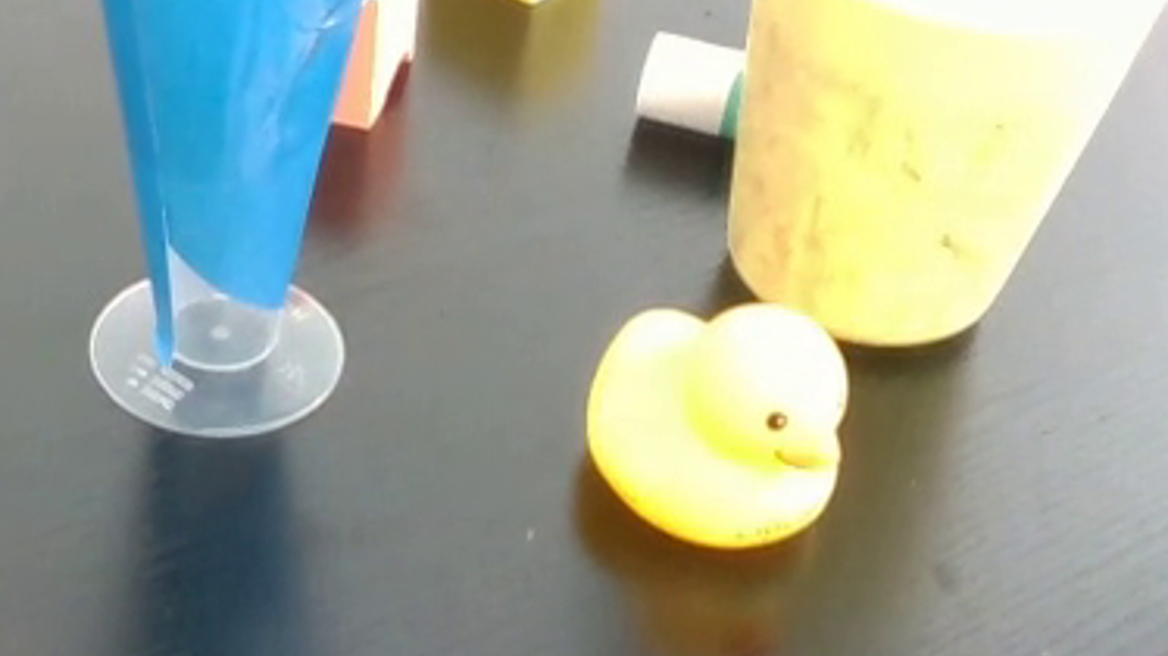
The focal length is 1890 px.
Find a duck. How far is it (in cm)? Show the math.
Location: (716, 413)
Edge pixels: (588, 426), (838, 426)
Apparent size = 838 - 588 = 250 px
Actual size ~ 4.9 cm
Distance = focal length * actual size / apparent size = 1890 * 4.9 / 250 = 37.0 cm
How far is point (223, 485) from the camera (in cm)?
37.2
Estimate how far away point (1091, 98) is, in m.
0.38
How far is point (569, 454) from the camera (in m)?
0.39
